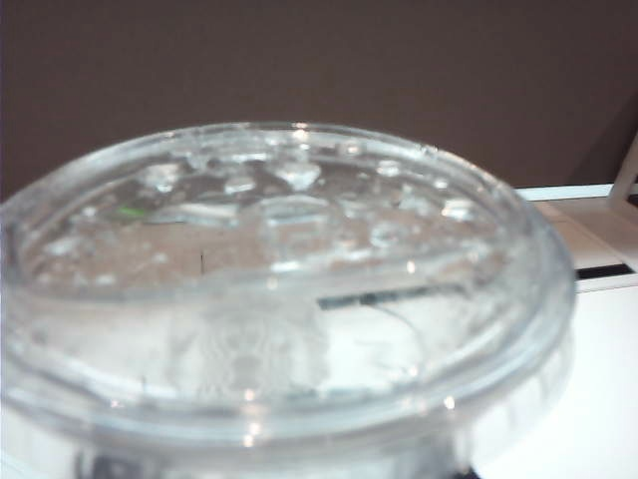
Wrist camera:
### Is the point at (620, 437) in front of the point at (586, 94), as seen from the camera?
yes

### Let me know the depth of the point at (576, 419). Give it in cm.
around 27.2 centimeters

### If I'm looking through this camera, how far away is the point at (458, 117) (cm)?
around 42.4 centimeters

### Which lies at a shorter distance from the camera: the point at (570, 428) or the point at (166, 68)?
the point at (570, 428)

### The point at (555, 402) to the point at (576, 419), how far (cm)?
around 1.4 centimeters

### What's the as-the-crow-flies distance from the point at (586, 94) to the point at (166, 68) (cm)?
around 38.5 centimeters

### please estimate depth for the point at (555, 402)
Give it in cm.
around 28.2 centimeters

